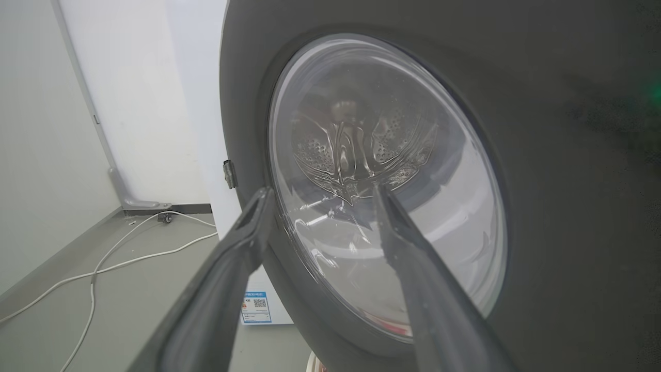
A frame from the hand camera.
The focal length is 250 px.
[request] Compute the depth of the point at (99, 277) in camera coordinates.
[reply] It's about 826 millimetres away.
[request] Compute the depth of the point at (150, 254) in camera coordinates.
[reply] It's about 925 millimetres away.
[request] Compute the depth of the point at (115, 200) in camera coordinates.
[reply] It's about 1081 millimetres away.
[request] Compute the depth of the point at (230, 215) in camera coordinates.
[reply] It's about 484 millimetres away.
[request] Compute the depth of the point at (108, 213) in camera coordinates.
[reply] It's about 1043 millimetres away.
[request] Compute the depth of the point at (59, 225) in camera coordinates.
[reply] It's about 836 millimetres away.
